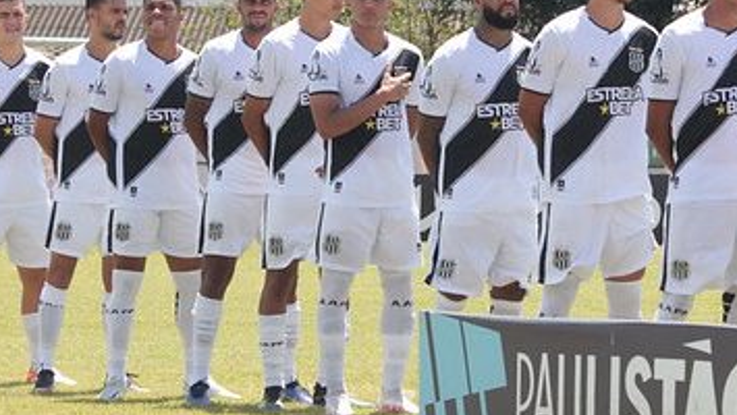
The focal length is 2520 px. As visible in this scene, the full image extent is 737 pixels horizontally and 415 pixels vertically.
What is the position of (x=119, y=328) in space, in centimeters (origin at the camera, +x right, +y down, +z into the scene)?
(-153, 75, 1561)

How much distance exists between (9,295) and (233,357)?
8940mm

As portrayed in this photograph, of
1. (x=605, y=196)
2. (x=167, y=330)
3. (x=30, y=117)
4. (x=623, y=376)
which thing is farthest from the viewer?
(x=167, y=330)

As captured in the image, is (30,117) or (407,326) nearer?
(407,326)

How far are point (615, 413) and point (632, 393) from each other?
0.11m

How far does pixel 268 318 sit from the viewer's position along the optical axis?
47.8 feet

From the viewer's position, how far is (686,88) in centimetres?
1345

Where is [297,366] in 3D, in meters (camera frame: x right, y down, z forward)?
(-0.50, 1.12, 17.79)

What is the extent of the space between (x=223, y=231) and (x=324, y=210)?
50.1 inches

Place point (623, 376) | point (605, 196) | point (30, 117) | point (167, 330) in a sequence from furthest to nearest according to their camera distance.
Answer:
1. point (167, 330)
2. point (30, 117)
3. point (605, 196)
4. point (623, 376)

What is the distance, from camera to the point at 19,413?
14037mm

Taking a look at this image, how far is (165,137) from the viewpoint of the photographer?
1588 cm

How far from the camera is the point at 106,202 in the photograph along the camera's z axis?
16.6m

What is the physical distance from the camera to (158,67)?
627 inches

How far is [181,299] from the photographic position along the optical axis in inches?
639

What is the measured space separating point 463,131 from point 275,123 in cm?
132

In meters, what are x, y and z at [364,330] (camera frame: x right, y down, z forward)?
(-0.03, 1.03, 21.03)

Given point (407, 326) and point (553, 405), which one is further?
point (407, 326)

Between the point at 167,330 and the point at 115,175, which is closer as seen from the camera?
the point at 115,175

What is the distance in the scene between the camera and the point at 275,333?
47.9 ft

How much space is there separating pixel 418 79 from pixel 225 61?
163 cm

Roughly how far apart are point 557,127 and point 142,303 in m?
11.8

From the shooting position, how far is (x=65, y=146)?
661 inches
